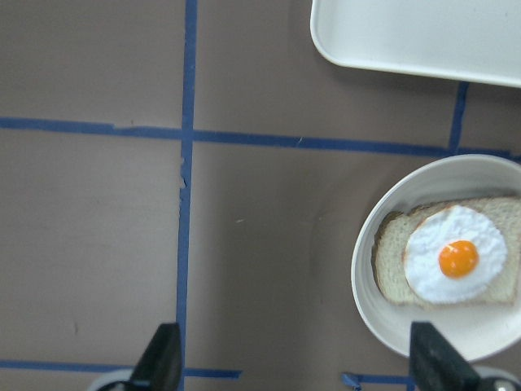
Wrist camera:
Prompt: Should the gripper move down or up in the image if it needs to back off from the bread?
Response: down

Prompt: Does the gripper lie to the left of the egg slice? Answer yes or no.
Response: yes

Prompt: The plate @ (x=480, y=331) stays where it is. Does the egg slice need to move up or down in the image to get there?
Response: down

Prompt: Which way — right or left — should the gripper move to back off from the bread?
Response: left

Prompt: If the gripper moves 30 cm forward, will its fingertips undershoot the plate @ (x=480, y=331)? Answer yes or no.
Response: no

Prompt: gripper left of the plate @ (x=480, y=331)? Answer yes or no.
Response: yes

